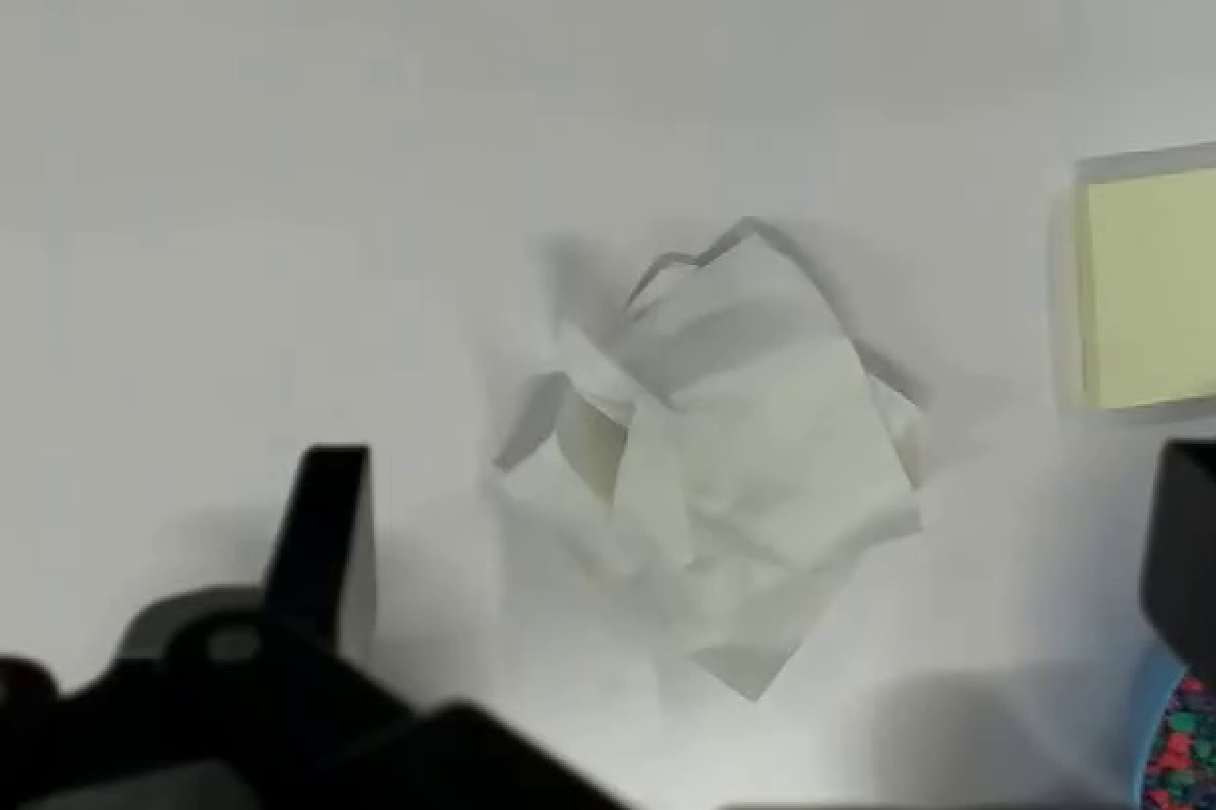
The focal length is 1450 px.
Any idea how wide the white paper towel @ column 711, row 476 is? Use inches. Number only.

4.9

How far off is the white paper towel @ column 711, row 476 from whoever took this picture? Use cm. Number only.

50.7

